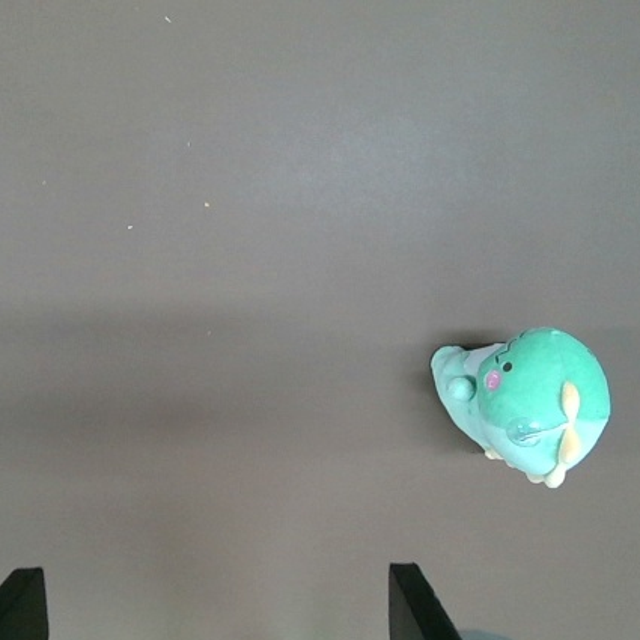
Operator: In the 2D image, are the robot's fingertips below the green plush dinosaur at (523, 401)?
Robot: Yes.
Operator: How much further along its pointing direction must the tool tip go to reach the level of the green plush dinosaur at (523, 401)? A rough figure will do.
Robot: 12 in more.
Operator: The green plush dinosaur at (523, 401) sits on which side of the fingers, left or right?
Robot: Easy: right.
